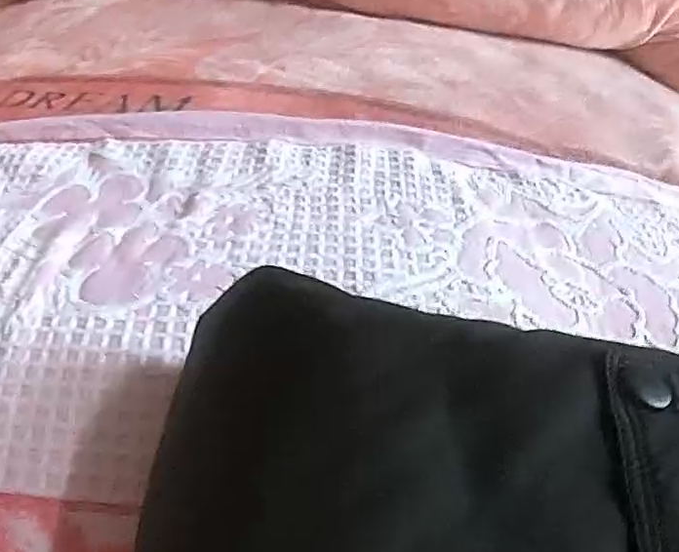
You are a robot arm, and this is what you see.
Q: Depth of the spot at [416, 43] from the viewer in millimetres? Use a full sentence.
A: The distance between the lens and the spot at [416, 43] is 740 mm.
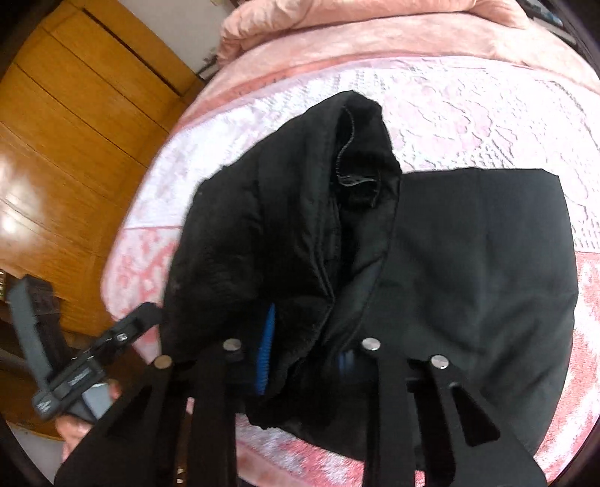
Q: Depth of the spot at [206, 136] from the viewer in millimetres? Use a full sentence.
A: The distance between the lens and the spot at [206, 136] is 466 mm.
